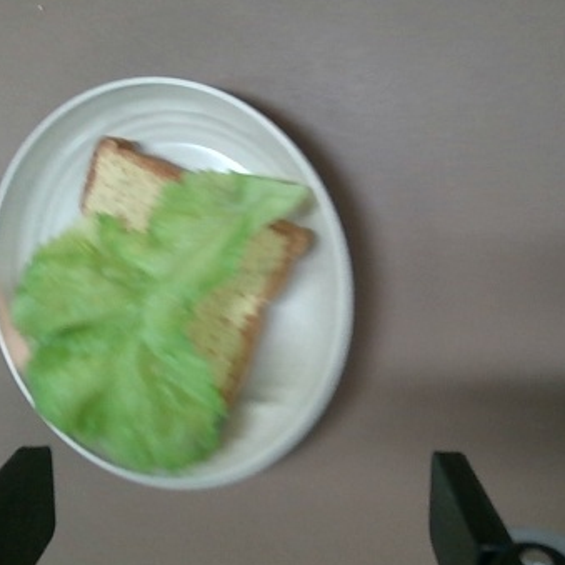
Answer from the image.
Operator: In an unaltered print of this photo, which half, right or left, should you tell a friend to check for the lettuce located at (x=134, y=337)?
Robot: left
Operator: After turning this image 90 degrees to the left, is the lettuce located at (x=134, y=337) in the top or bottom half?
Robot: bottom
